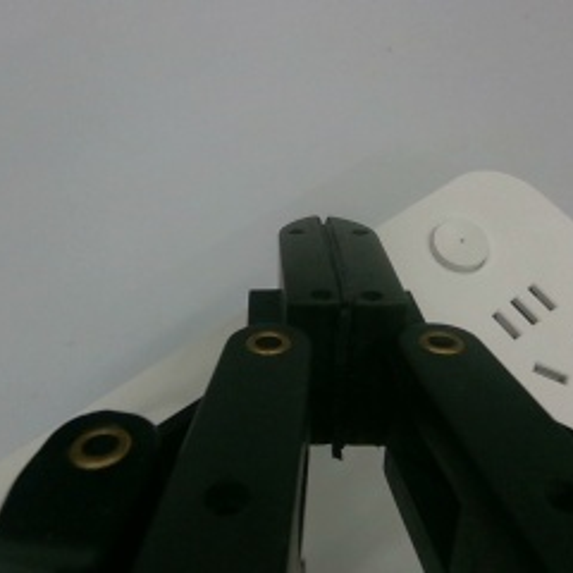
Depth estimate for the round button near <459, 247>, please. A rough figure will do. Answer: About 13cm.
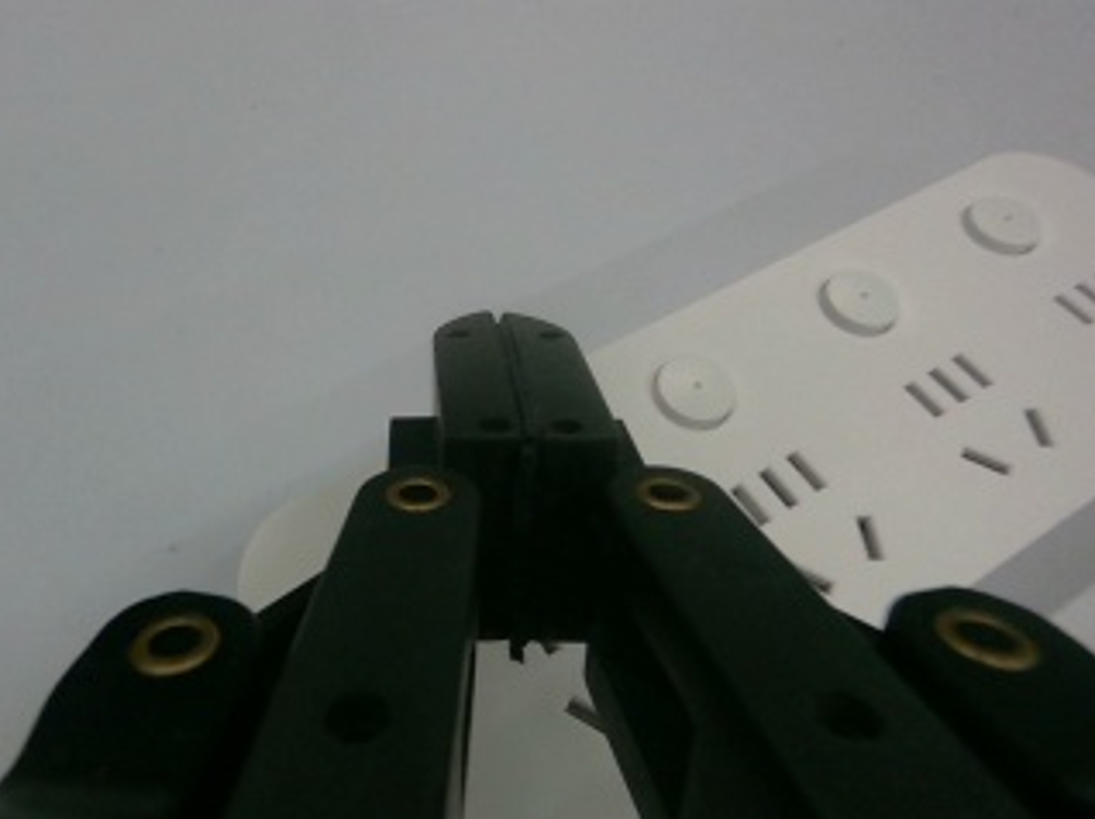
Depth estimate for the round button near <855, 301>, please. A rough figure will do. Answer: About 15cm.
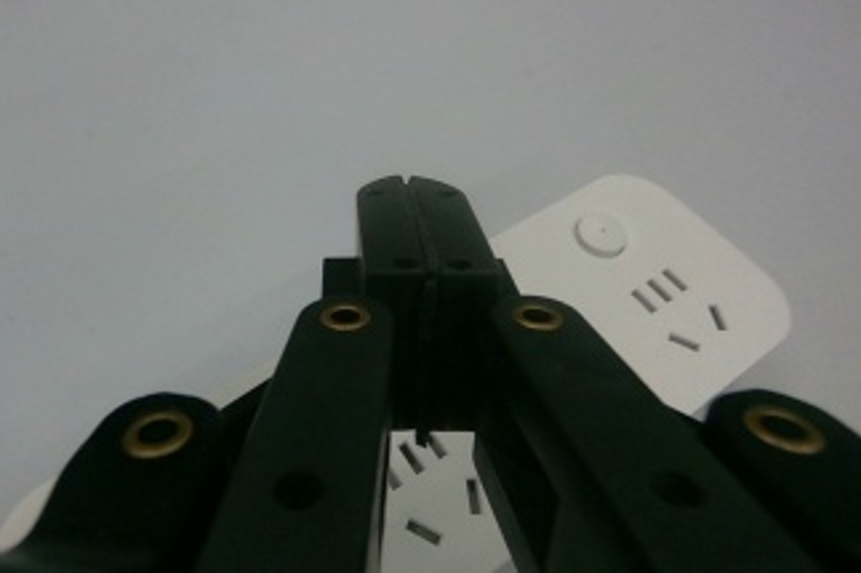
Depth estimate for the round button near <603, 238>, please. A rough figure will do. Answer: About 17cm.
